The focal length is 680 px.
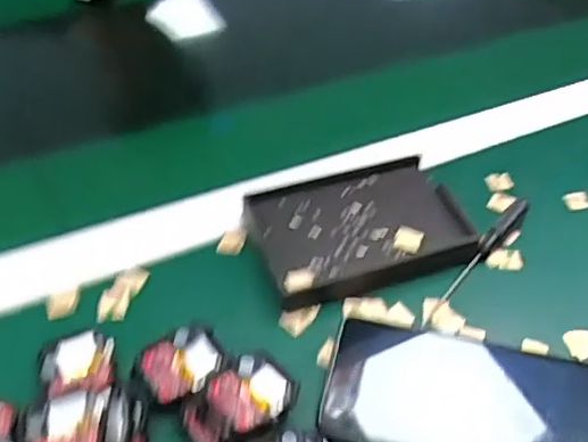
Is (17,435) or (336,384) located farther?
(336,384)

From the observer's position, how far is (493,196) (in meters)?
0.491

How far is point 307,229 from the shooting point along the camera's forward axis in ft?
1.485

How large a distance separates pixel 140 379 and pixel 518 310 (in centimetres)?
22.9

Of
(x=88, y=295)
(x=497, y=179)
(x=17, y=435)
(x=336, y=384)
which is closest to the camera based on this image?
(x=17, y=435)

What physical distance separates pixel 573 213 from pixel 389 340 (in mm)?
185

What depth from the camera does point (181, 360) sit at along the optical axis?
37.5 cm

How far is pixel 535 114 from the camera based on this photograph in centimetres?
56.6

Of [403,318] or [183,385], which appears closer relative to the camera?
[183,385]

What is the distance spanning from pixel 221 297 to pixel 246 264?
0.033m

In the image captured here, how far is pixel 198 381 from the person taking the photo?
370mm

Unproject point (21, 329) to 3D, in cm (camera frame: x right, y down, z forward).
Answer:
(-15.7, 6.3, 41.4)

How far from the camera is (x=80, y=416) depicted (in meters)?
0.341

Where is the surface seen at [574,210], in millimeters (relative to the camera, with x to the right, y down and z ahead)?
(207, -8, 485)

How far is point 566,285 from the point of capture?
1.431ft

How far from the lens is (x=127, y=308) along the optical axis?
1.380 feet

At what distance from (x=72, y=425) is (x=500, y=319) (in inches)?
9.83

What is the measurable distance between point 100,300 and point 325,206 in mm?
155

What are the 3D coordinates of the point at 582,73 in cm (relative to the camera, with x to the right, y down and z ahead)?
(28.7, -14.7, 65.7)

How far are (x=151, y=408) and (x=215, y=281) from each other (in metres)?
0.102

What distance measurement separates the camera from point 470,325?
0.411 m

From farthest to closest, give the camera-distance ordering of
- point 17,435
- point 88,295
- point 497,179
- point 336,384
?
1. point 497,179
2. point 88,295
3. point 336,384
4. point 17,435
